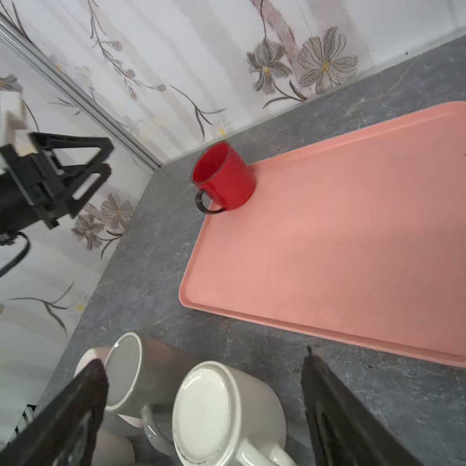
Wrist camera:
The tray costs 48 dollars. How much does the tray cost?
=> 48 dollars
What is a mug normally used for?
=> Drinking hot drinks
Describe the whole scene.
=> A grey, stone-look surface holds a large pink tray, with a red mug at the tray's corner and a group of pale mugs near the gripper's fingers. Behind it is a pale wall covering with a floral pattern. Another black gripper reaches in from the left.
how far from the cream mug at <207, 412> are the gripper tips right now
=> Close to 18.0 cm.
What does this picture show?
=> A gripper's dark fingers are over a grey countertop with several mugs and a pink tray on it.
